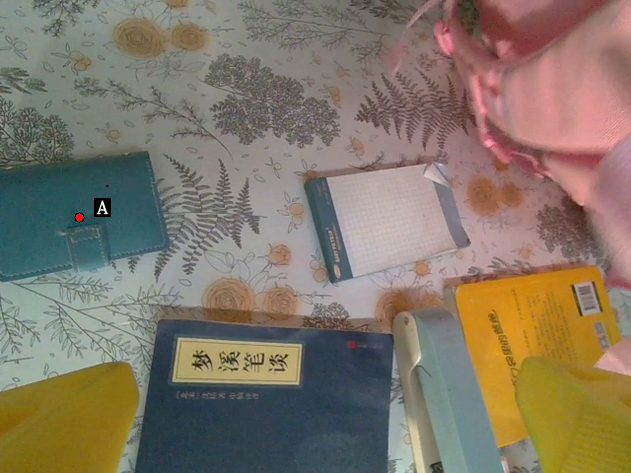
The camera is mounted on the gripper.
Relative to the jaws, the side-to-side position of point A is 164 mm left.
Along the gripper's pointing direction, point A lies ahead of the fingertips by 167 mm.
